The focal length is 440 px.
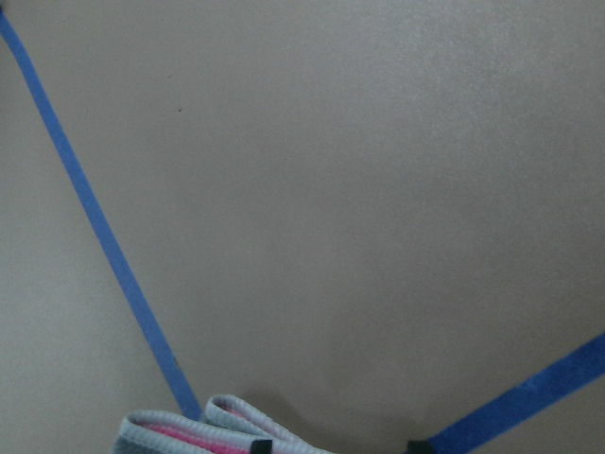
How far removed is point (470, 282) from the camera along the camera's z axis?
15.4 centimetres

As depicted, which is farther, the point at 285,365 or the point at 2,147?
the point at 2,147

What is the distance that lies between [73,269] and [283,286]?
0.13 meters

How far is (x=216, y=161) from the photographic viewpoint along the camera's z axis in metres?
0.21

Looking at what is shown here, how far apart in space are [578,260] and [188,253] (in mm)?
157

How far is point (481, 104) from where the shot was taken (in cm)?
16.0

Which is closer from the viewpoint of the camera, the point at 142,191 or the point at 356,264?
the point at 356,264

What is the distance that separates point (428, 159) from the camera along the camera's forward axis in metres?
0.17

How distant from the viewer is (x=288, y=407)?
17.6 centimetres

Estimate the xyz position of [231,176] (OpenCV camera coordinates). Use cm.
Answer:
(-3.3, -2.3, 20.1)

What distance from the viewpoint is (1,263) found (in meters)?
0.26

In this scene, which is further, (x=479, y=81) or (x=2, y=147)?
(x=2, y=147)

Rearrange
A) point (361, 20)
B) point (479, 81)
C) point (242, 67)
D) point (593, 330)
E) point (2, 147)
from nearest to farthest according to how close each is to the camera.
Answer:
point (593, 330) → point (479, 81) → point (361, 20) → point (242, 67) → point (2, 147)

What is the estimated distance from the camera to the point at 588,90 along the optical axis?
0.479 feet

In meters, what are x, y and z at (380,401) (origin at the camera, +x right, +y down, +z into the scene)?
(0.029, 0.065, 0.162)

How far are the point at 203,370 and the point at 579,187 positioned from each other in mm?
164

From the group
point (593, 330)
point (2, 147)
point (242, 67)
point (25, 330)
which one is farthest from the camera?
point (2, 147)

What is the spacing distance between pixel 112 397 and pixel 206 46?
18.0 centimetres

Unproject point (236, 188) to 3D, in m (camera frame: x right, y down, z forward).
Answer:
(-0.030, -0.017, 0.199)

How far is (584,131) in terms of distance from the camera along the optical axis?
0.476ft

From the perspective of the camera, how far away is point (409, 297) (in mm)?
162

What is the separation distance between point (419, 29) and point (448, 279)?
0.10 m

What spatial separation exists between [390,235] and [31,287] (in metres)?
0.21
